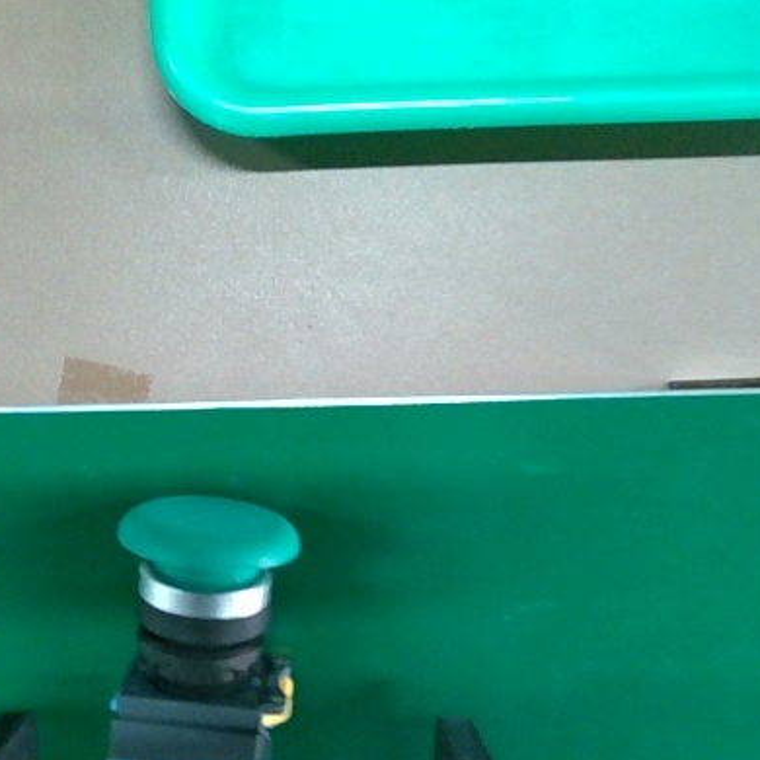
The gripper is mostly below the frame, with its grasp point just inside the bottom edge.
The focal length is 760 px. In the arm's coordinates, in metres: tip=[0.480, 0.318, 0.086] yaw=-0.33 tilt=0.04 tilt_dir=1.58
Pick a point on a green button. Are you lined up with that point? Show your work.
Green button: pixel (199, 702)
Where the gripper would land: (242, 743)
Offset right in the image ≈ -0.008 m
Offset up in the image ≈ 0.013 m
Image right, in the arm's axes = (cos(yaw), sin(yaw)) = (cos(-0.33), sin(-0.33)) = (0.946, -0.324)
Image up, in the arm's axes = (-sin(yaw), cos(yaw)) = (0.324, 0.946)
Move = offset right × image right + offset up × image up = -0.008 × (0.946, -0.324) + 0.013 × (0.324, 0.946) = (-0.003, 0.015) m
Goal = tip + move = (0.480, 0.318) + (-0.003, 0.015) = (0.477, 0.333) m
Distance to move = √((-0.003)² + 0.015²) = 0.015 m
Lined up (within 0.02 m)? 0.015 < 0.02, so yes
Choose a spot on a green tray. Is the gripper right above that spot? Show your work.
Green tray: pixel (521, 57)
Where the gripper would land: (242, 743)
Offset right in the image ≈ 0.085 m
Offset up in the image ≈ 0.182 m
Image right, in the arm's axes = (cos(yaw), sin(yaw)) = (cos(-0.33), sin(-0.33)) = (0.946, -0.324)
Image up, in the arm's axes = (-sin(yaw), cos(yaw)) = (0.324, 0.946)
Move = offset right × image right + offset up × image up = 0.085 × (0.946, -0.324) + 0.182 × (0.324, 0.946) = (0.139, 0.145) m
Goal = tip + move = (0.480, 0.318) + (0.139, 0.145) = (0.619, 0.463) m
Distance to move = √(0.139² + 0.145²) = 0.201 m
Lined up (within 0.02 m)? 0.201 ≥ 0.02, so no
